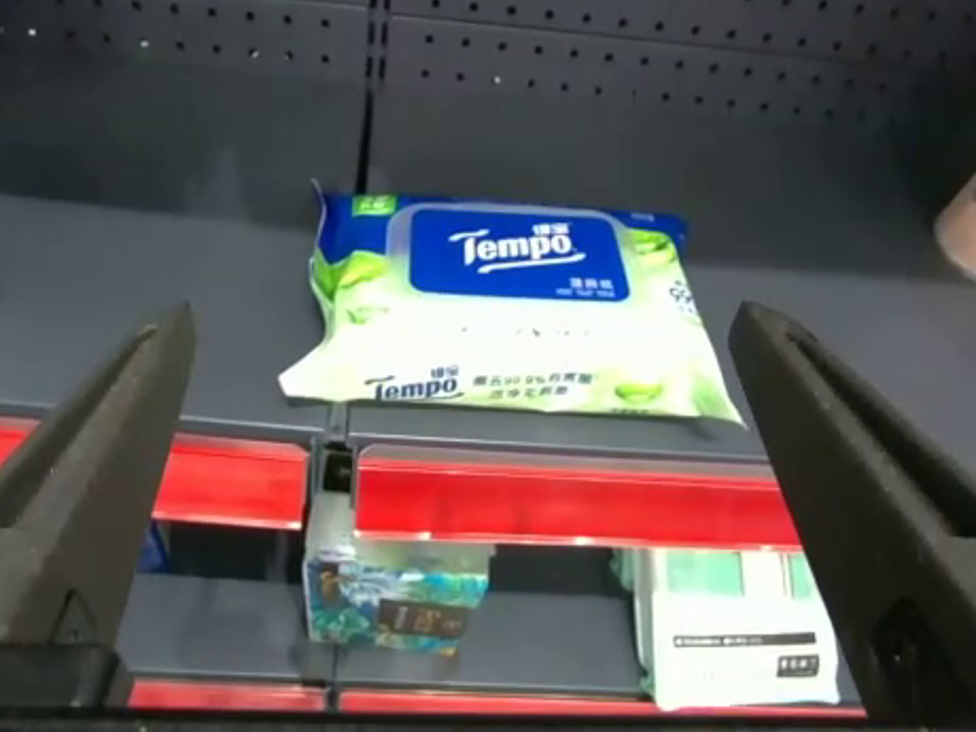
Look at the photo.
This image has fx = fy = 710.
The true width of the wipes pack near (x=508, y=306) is 10.1 centimetres.
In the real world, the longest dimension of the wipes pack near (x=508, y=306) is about 17.2 centimetres.
